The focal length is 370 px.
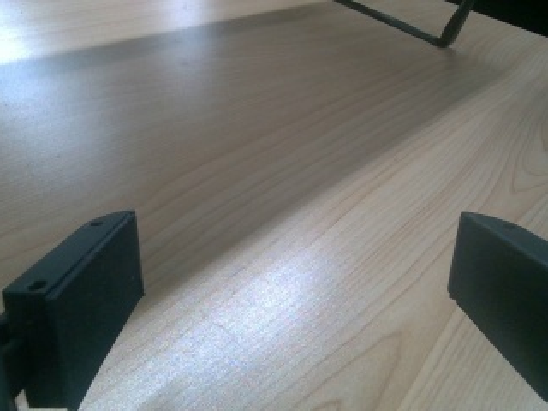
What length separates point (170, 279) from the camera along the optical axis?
15.5 centimetres

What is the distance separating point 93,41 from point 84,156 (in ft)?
0.48

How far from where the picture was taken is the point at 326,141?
24.2 centimetres

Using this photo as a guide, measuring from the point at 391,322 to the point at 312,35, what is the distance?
0.30 metres

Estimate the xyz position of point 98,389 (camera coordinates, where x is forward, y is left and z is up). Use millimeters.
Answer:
(122, 59, -62)

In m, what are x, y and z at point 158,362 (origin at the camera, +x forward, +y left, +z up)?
(0.131, 0.042, -0.056)

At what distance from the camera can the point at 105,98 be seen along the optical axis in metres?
0.24

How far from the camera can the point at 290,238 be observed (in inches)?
7.12

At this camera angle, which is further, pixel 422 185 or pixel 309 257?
pixel 422 185

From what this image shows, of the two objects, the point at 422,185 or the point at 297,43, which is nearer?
the point at 422,185

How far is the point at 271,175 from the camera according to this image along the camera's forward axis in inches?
8.31

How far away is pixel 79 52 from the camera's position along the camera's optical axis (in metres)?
0.28

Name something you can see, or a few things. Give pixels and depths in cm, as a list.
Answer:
- shelf leg (405, 24): 41.7 cm

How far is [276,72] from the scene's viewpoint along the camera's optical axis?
0.30 m

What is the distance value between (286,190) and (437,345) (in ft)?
0.34

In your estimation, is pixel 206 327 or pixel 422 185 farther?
pixel 422 185

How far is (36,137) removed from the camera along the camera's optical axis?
0.20 m

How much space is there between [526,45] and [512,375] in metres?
0.43
